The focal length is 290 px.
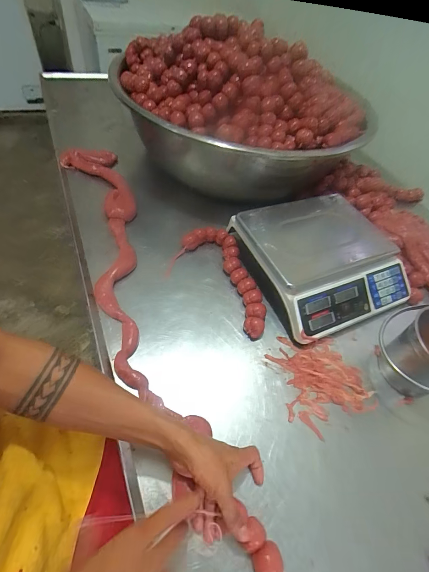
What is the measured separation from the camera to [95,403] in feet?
1.074

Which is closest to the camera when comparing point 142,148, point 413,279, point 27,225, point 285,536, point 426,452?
point 285,536

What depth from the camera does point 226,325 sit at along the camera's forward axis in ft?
1.907

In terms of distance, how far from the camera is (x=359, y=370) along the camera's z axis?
560 mm

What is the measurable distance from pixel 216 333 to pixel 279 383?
0.150m

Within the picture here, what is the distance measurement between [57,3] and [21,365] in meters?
2.067

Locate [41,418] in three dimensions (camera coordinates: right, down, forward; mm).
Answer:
(-190, 146, 315)

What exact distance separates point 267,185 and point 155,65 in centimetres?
38.7

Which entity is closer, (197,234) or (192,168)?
(197,234)

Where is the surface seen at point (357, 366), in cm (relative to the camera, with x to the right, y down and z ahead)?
(28.3, 15.9, 56.5)

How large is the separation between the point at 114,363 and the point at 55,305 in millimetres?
1111

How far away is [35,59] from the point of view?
5.745 ft

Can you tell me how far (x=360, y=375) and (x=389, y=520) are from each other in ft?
0.722

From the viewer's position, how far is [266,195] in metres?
0.778

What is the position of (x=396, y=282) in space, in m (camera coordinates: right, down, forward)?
(0.410, -0.008, 0.643)

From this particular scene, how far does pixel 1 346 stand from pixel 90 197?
53.5 cm

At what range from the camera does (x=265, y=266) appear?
0.583 m

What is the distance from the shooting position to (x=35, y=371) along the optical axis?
11.96 inches

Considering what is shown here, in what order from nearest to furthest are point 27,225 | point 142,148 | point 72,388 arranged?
point 72,388, point 142,148, point 27,225

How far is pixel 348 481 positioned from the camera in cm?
45.1

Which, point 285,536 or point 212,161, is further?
point 212,161

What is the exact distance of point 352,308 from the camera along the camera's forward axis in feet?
1.932
